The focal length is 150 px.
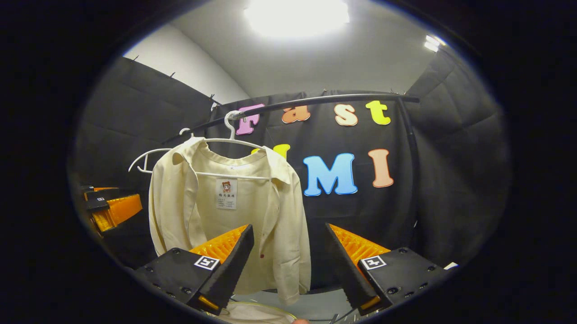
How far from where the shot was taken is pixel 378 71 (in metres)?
1.690

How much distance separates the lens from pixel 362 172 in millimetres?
863

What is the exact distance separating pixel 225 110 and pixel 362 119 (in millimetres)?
1273

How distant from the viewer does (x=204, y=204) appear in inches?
11.84

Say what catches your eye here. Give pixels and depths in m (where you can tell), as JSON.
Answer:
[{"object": "shirt", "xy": [203, 202], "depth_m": 0.299}, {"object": "empty hanger", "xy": [144, 159]}]

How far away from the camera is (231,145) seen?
1.115m

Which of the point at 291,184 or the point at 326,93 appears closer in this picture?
the point at 291,184

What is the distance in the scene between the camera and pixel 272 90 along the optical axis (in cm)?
260.7

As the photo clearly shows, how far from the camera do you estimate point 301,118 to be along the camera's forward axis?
3.550ft

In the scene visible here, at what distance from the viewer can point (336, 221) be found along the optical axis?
32.25 inches

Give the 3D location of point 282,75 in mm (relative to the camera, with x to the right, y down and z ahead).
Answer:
(-130, -1895, 2199)

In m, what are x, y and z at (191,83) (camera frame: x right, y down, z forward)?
(-1.529, -1.454, 1.494)

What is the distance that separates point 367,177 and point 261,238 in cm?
78.8

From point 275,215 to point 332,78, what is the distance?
2823 millimetres

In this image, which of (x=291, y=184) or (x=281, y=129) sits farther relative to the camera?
(x=281, y=129)

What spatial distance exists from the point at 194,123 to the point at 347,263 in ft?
4.992

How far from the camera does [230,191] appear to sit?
33.5 centimetres
